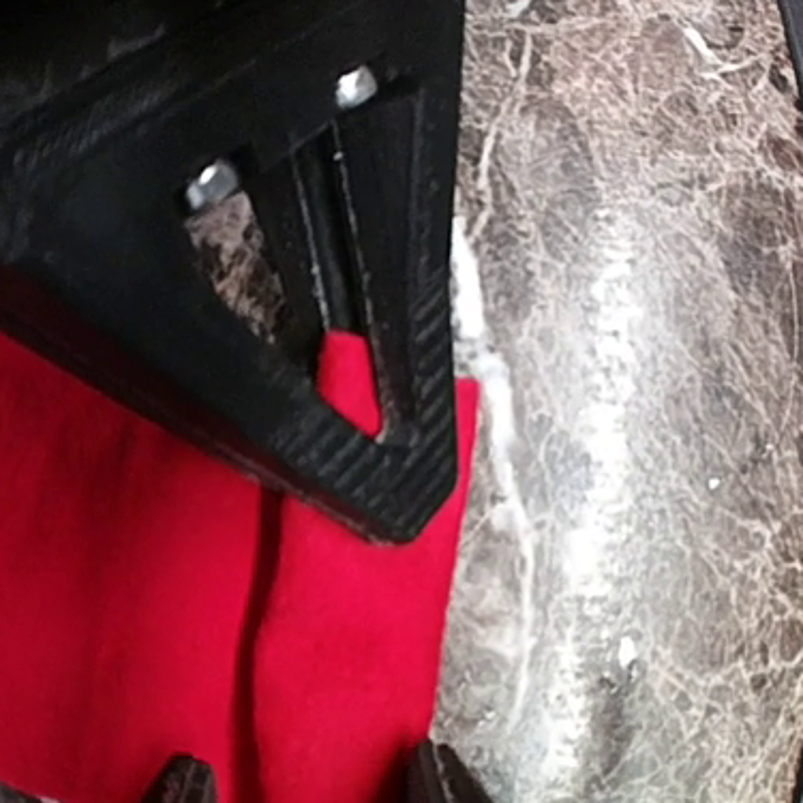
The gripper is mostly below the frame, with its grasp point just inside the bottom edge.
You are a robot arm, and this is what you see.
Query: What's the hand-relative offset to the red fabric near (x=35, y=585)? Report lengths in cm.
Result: Left 4.7 cm, up 0.5 cm, forward 3.3 cm
